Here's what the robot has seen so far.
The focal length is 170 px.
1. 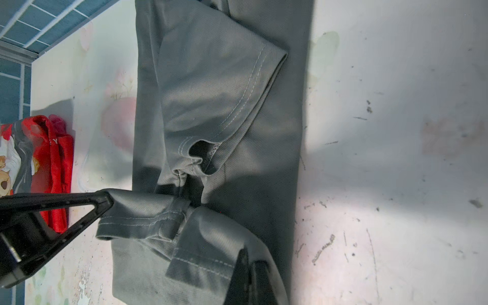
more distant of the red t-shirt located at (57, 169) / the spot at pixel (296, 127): red t-shirt located at (57, 169)
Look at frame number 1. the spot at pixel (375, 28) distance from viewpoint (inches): 4.8
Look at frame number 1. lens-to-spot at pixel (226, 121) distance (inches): 6.0
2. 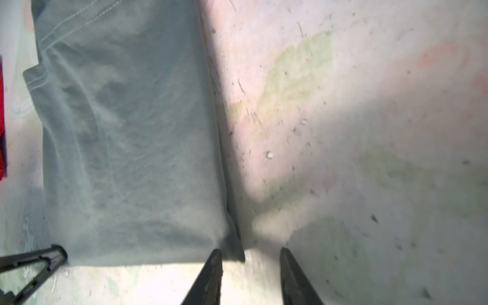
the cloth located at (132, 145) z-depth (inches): 5.0
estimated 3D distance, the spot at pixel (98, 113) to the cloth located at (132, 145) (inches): 1.7
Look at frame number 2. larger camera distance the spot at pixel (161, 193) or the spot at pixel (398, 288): spot at pixel (161, 193)
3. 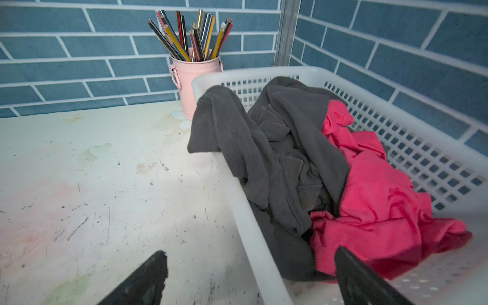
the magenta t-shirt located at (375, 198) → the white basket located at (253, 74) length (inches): 9.9
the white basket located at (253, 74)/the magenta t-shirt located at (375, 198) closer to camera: magenta t-shirt
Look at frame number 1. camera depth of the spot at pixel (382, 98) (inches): 4.7
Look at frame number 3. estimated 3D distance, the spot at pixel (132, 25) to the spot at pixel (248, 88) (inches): 11.4
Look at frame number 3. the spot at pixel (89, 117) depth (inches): 14.7
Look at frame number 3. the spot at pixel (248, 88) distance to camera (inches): 12.1
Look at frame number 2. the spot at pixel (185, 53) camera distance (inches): 4.5
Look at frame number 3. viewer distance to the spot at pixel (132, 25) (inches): 14.2
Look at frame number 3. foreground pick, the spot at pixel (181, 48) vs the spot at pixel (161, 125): spot at pixel (181, 48)
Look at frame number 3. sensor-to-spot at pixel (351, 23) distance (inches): 12.0
